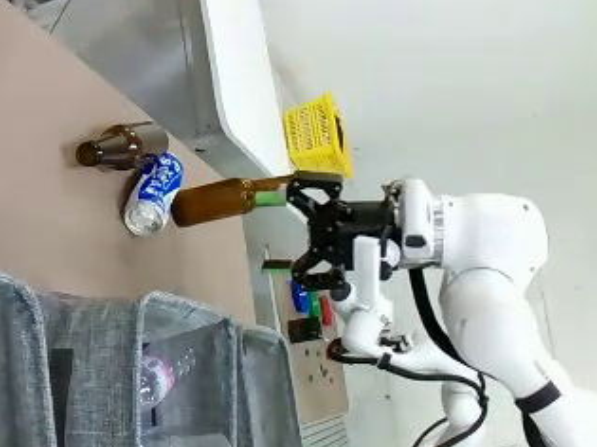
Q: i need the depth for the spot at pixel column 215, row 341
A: Approximately 0.78 m.
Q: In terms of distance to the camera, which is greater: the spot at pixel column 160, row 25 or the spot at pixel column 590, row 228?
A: The spot at pixel column 590, row 228.
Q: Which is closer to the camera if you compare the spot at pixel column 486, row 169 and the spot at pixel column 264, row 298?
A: The spot at pixel column 264, row 298.
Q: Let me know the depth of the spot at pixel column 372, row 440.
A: Approximately 3.44 m.
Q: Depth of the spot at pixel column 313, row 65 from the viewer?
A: Approximately 2.82 m.
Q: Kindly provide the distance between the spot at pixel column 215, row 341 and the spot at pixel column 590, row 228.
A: Approximately 3.09 m.
